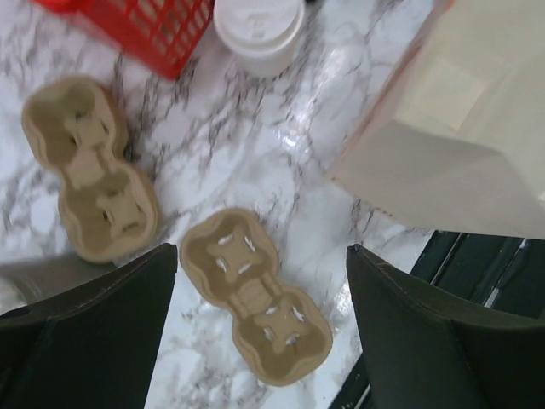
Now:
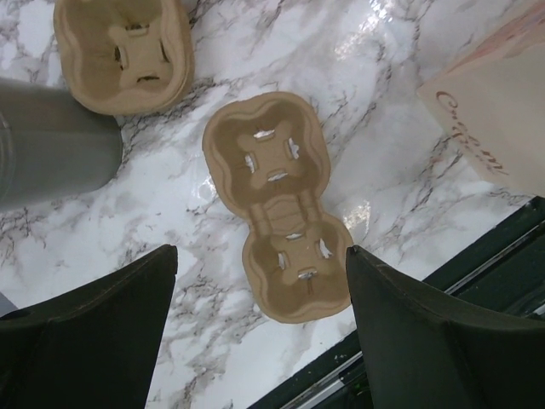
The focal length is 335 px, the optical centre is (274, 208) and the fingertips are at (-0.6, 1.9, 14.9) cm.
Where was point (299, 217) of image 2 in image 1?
[266, 294]
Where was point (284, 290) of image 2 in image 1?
[277, 358]
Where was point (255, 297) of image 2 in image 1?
[253, 371]
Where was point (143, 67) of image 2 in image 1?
[125, 219]
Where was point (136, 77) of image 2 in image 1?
[122, 227]
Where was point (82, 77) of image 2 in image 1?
[83, 240]
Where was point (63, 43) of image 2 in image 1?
[66, 221]
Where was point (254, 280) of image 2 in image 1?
[247, 356]
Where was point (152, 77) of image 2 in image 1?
[133, 225]
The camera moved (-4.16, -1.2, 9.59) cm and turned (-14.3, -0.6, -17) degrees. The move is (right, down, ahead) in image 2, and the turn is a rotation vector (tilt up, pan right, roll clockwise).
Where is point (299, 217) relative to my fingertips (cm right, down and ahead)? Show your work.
Same point in image 1: (266, 294)
Lens distortion: small
Without the rotation = (266, 294) rotated by (14.3, 0.6, 17) degrees = (258, 204)
Disparity in x = 258 - 299 = -41 px
Pixels from centre = 258 - 274 = -16 px
Depth = (focal length * move right - pixels from centre * move ahead) / disparity = (335 * (-4.16) - (-16) * 9.59) / (-41) = (-1393.6 - (-153.44)) / (-41) = -1240.16 / (-41) = 30.2 cm
Right of the camera = (x - centre x) * depth / focal length = (299 - 274) * 30.2 / 335 = 2.3 cm
Down from the camera = (y - centre y) * depth / focal length = (217 - 208) * 30.2 / 335 = 0.8 cm
From the fingertips = (right, down, depth) - fingertips = (2.3, 0.8, 30.2) - (-0.6, 1.9, 14.9) = (2.9, -1.1, 15.3) cm
Would closing now pinch that exact spot? no
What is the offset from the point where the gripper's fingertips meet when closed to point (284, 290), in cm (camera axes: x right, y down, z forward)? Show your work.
Same point in image 1: (277, 358)
Lens distortion: small
Without the rotation = (277, 358) rotated by (14.3, 0.6, 17) degrees = (251, 262)
Disparity in x = 251 - 284 = -33 px
Pixels from centre = 251 - 274 = -23 px
Depth = (focal length * move right - pixels from centre * move ahead) / disparity = (335 * (-4.16) - (-23) * 9.59) / (-33) = (-1393.6 - (-220.57)) / (-33) = -1173.03 / (-33) = 35.5 cm
Right of the camera = (x - centre x) * depth / focal length = (284 - 274) * 35.5 / 335 = 1.1 cm
Down from the camera = (y - centre y) * depth / focal length = (290 - 208) * 35.5 / 335 = 8.7 cm
From the fingertips = (right, down, depth) - fingertips = (1.1, 8.7, 35.5) - (-0.6, 1.9, 14.9) = (1.7, 6.8, 20.6) cm
Would closing now pinch that exact spot? no
